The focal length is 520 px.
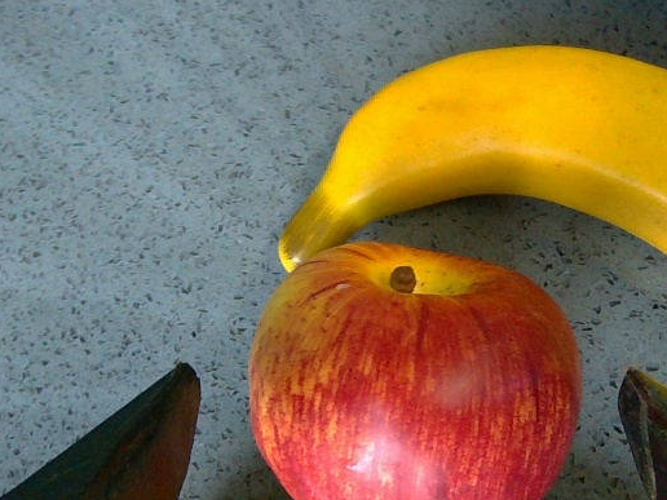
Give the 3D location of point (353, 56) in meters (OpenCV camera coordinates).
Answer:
(0.008, -0.073, 0.198)

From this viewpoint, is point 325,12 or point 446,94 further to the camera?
point 325,12

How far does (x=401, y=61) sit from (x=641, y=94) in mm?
88

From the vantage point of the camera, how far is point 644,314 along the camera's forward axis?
0.150 metres

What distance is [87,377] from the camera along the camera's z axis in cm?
19.1

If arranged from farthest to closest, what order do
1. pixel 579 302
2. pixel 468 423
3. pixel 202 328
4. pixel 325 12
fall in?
pixel 325 12 > pixel 202 328 > pixel 579 302 > pixel 468 423

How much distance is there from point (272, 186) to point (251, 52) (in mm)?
59

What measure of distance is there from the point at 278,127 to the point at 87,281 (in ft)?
0.310

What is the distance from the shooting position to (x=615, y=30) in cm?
17.5

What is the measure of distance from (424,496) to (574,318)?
0.090 metres

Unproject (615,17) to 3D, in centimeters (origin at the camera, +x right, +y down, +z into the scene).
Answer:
(9.7, -8.0, 17.6)

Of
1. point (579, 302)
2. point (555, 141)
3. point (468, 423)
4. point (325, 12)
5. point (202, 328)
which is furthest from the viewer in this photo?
point (325, 12)

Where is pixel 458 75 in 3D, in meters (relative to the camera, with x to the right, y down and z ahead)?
(0.035, -0.049, 0.146)

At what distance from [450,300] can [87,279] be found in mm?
154

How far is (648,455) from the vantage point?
8.6cm

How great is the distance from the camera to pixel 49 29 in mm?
244

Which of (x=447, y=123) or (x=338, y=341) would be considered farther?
(x=447, y=123)

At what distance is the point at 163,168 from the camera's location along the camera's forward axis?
0.206 meters

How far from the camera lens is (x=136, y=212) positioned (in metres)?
0.204

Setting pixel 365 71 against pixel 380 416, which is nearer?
pixel 380 416

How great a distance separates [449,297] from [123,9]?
209mm

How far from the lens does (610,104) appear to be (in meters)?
0.131

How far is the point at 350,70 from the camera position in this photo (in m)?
0.196
